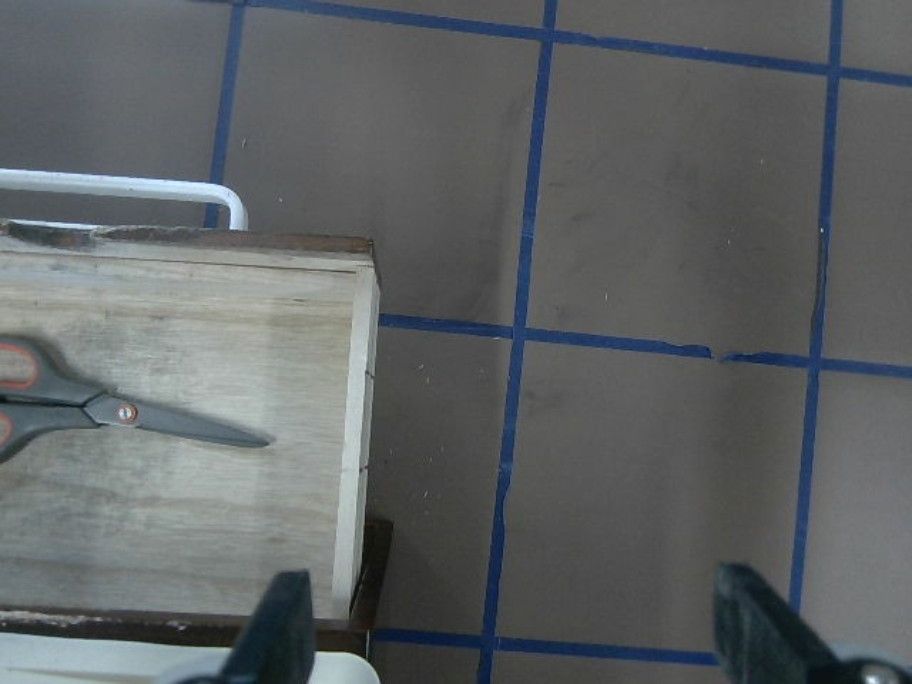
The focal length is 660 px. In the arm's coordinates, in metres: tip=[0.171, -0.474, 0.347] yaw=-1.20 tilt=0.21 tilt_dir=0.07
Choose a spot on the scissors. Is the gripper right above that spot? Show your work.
Scissors: pixel (43, 399)
Going straight down, the gripper lands at: (451, 464)
Error right in the image ≈ -0.232 m
Error up in the image ≈ 0.053 m
Image right, in the arm's axes = (cos(yaw), sin(yaw)) = (cos(-1.20), sin(-1.20)) = (0.362, -0.932)
Image up, in the arm's axes = (-sin(yaw), cos(yaw)) = (0.932, 0.362)
Move = error right × image right + error up × image up = -0.232 × (0.362, -0.932) + 0.053 × (0.932, 0.362) = (-0.035, 0.235) m
Target = tip + move = (0.171, -0.474) + (-0.035, 0.235) = (0.136, -0.239) m
Distance to move = √((-0.035)² + 0.235²) = 0.238 m
Lined up (within 0.02 m)? 0.238 ≥ 0.02, so no
